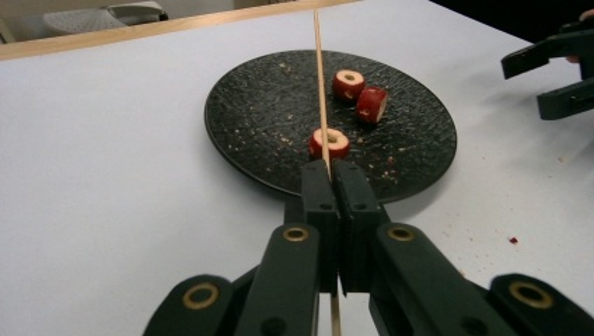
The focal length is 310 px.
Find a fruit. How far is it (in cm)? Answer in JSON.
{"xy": [349, 80], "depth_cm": 28.0}
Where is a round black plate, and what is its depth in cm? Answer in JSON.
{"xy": [262, 102], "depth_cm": 27.2}
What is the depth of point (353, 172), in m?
0.099
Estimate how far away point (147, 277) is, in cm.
16.9
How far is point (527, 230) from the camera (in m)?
0.213
